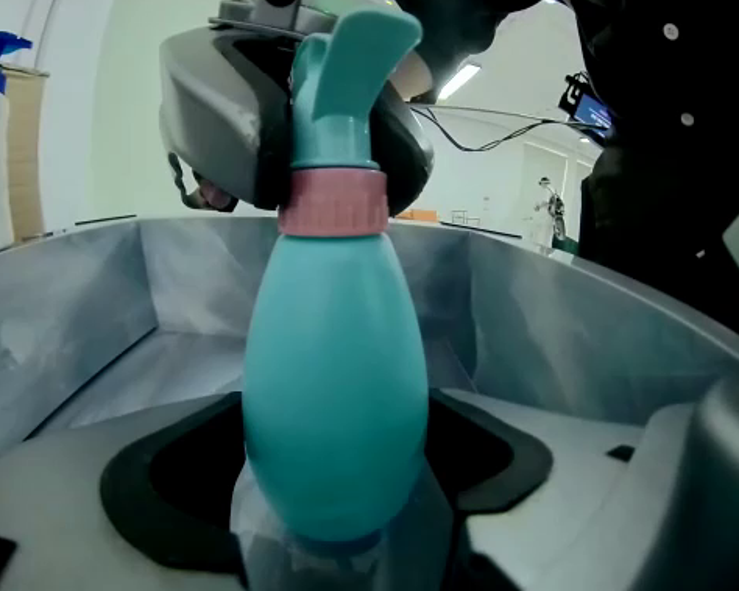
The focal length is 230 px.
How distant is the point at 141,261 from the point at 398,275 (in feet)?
0.935

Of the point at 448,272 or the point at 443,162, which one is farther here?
the point at 443,162

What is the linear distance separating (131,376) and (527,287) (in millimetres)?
335

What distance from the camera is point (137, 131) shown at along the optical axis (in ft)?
3.972

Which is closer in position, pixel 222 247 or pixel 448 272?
pixel 222 247

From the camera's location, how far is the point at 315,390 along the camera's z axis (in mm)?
57

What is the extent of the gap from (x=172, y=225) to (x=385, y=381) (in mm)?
256

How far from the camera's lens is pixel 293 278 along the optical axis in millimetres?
58

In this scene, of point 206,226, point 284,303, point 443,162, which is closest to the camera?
point 284,303

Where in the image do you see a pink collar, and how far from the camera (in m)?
(334, 200), 0.053 m

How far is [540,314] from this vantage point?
0.132 metres

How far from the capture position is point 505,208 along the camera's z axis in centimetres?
404.6

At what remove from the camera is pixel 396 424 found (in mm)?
65

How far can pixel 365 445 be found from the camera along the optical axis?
0.202 feet

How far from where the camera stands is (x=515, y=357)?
0.155 metres

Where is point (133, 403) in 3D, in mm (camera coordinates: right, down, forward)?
(-191, 96, 130)

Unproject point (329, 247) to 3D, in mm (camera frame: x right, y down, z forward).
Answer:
(-10, -12, 56)
